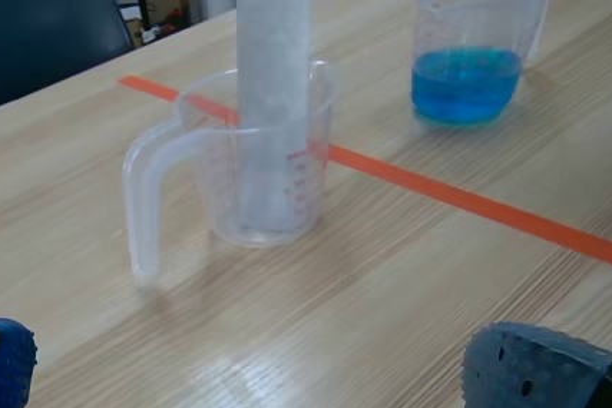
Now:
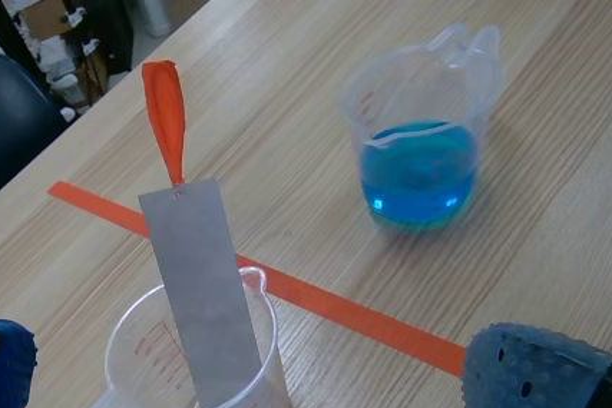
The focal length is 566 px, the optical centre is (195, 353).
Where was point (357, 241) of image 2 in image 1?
[399, 130]
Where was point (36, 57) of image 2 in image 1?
hidden
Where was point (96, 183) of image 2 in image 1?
[165, 79]
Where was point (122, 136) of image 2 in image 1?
[195, 54]
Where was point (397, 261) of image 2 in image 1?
[434, 143]
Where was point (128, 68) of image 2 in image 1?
hidden
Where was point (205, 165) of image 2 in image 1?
hidden
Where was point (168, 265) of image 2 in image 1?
[246, 44]
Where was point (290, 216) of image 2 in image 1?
[340, 111]
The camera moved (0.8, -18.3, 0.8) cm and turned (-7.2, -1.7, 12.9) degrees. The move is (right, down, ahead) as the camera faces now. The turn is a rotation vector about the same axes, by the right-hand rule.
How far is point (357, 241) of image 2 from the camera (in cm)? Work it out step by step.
Same point in image 1: (399, 130)
Lens distortion: small
With the camera's turn undone = (399, 130) rotated by (7.2, 1.7, -12.9) degrees = (364, -6)
Disparity in y = -6 - 241 = -247 px
Pixels from centre = -6 - 353 = -359 px
Depth = (focal length × move down - pixels from centre × move ahead) / disparity = (566 × (-18.3) - (-359) × 0.8) / (-247) = (-10357.8 - (-287.2)) / (-247) = -10070.6 / (-247) = 40.8 cm
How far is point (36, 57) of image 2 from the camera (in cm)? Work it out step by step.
Same point in image 1: hidden, so can't triangulate
Depth ≈ 190.0 cm
